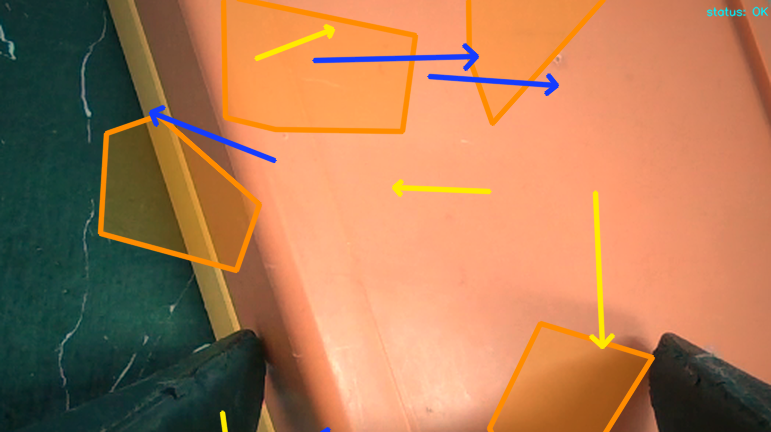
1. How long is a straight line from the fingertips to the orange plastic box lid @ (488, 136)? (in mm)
About 49 millimetres.
